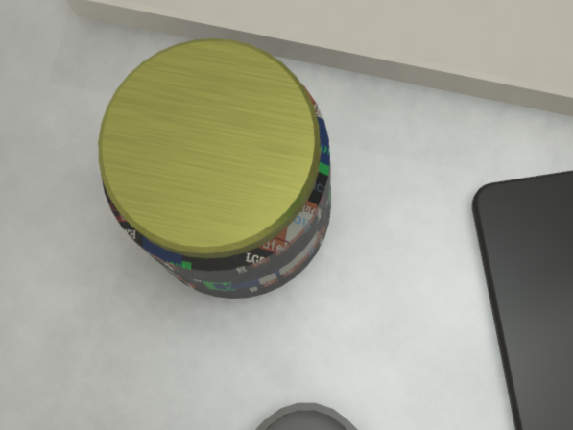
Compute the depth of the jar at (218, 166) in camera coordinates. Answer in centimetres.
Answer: 33.9
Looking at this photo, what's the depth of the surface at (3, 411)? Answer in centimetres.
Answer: 43.1
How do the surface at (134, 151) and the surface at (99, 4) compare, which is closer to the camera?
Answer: surface at (134, 151)
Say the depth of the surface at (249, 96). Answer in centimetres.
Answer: 34.4
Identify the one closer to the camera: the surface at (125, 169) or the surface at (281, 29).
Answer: surface at (125, 169)
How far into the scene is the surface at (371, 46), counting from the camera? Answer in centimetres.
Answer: 45.7
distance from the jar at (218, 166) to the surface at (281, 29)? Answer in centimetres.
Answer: 14.5
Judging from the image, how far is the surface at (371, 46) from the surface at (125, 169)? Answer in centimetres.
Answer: 16.7
